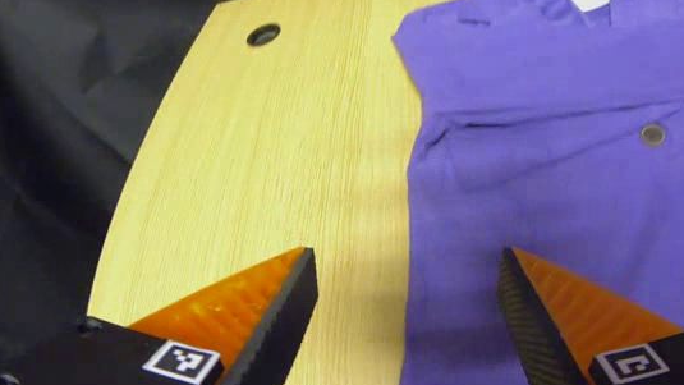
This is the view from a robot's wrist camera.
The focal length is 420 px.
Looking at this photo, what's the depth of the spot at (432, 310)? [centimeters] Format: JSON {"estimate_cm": 29.3}
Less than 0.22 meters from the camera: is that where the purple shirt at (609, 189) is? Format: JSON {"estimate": false}
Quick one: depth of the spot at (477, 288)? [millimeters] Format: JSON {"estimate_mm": 287}
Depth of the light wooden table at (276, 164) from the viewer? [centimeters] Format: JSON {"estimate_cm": 42.6}
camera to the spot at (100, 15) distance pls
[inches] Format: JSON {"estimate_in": 26.0}
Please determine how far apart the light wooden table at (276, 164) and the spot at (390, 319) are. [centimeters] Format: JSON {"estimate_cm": 21.4}
